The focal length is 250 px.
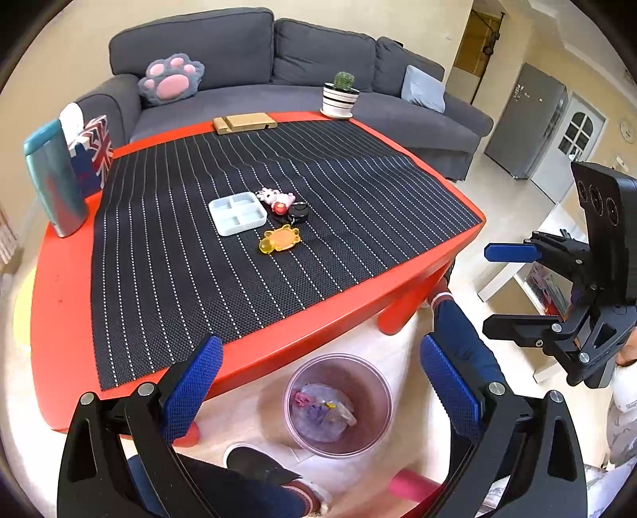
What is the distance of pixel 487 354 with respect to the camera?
1.417 feet

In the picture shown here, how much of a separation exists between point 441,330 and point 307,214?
531mm

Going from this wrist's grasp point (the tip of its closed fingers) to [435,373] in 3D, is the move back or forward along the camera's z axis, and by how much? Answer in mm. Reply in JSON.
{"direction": "back", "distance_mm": 40}

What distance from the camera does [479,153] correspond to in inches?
100.20

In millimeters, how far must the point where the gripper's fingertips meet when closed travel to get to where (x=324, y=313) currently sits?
82

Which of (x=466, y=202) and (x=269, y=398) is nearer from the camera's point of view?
(x=466, y=202)

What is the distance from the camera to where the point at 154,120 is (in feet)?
1.77

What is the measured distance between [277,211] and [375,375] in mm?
368

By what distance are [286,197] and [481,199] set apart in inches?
73.14

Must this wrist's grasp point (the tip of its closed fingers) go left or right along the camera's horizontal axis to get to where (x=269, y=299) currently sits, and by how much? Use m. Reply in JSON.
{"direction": "left", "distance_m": 0.045}

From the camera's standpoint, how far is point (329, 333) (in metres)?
0.22

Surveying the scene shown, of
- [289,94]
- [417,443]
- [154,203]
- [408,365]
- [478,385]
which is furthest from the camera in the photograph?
[289,94]

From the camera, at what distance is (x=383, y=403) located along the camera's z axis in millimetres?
434

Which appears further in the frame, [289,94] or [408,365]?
[289,94]

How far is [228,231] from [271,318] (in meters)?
0.11

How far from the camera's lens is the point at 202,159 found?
0.34 meters

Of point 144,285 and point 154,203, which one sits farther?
point 154,203

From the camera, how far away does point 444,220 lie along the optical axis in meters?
0.35

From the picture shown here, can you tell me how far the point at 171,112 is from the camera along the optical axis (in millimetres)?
586

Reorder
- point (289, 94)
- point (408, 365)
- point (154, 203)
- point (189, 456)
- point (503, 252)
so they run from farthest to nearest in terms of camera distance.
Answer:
point (289, 94), point (408, 365), point (189, 456), point (154, 203), point (503, 252)

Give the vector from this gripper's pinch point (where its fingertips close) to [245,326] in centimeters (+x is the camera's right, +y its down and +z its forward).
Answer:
(-6.2, 1.2, 6.0)

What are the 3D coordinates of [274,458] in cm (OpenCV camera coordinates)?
(-11.3, 46.4, 46.4)

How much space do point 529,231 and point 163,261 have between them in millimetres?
2328

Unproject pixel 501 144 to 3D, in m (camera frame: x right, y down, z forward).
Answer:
(2.492, -1.740, 2.372)

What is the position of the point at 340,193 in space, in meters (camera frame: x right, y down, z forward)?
(0.028, -0.106, 0.331)

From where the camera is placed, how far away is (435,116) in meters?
1.15

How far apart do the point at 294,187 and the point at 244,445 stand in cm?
57.1
